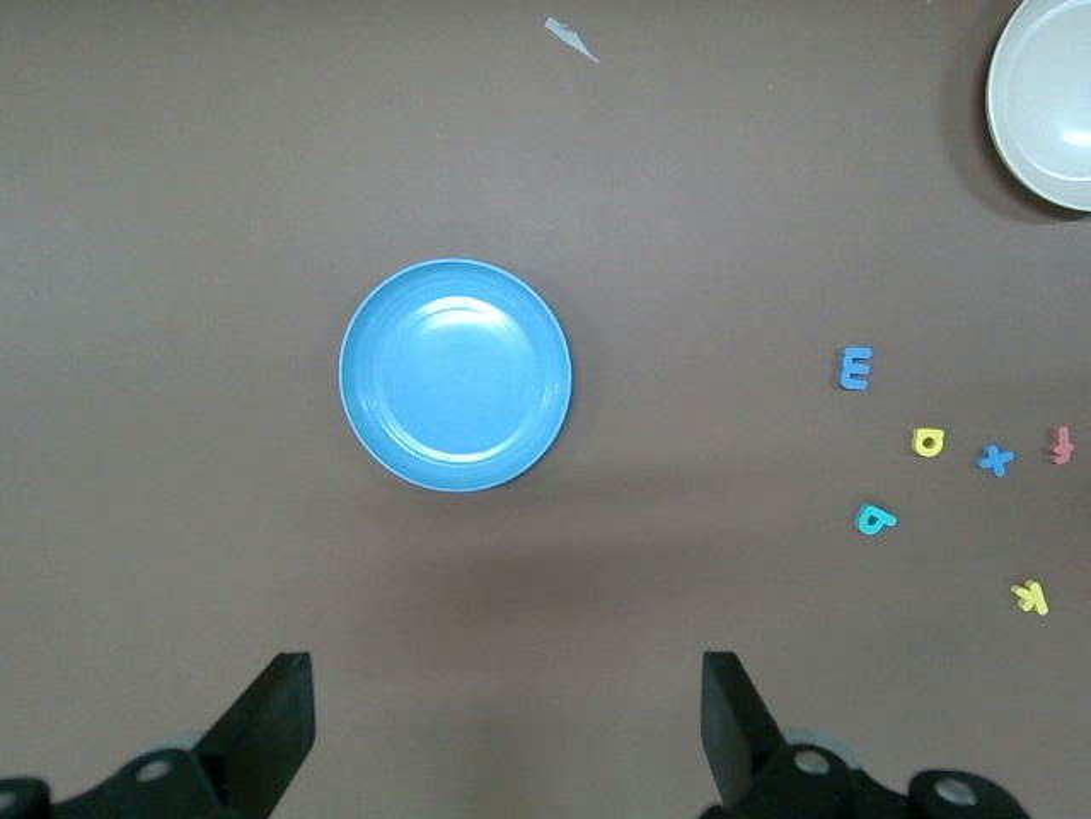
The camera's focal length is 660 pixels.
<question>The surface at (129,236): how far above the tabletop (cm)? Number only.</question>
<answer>0.0</answer>
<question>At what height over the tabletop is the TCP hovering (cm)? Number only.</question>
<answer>42.7</answer>
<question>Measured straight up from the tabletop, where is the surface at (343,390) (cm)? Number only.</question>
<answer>2.4</answer>
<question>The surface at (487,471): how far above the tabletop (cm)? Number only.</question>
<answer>1.6</answer>
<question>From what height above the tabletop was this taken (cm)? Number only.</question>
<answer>58.1</answer>
